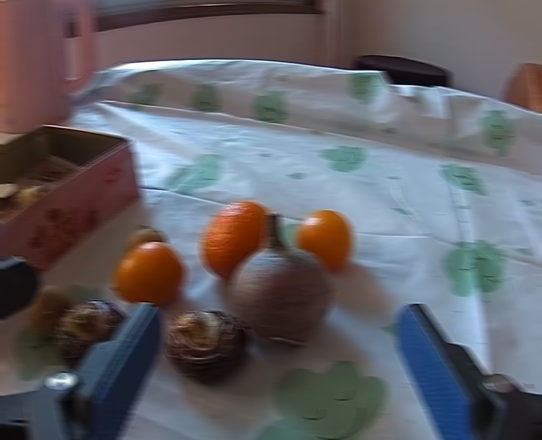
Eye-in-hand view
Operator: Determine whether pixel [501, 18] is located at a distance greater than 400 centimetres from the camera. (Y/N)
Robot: N
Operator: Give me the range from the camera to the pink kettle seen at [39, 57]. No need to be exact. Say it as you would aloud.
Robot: Forty centimetres
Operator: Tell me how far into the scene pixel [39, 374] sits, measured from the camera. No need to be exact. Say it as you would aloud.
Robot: Fourteen centimetres
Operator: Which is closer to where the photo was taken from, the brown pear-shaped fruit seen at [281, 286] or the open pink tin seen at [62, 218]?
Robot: The brown pear-shaped fruit
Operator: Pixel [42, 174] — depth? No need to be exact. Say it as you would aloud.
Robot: Thirty-one centimetres
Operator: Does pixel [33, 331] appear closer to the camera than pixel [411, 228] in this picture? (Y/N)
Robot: Y
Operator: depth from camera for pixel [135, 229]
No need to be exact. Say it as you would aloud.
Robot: Twenty-five centimetres
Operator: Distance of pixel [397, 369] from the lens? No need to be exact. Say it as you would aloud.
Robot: Sixteen centimetres
